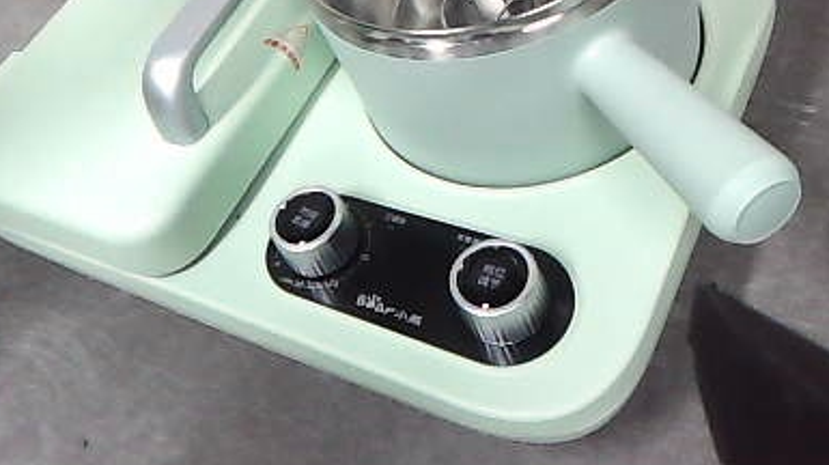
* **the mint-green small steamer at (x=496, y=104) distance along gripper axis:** 22.9 centimeters.
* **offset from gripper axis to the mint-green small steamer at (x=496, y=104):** 5.7 centimeters right / 6.3 centimeters down.
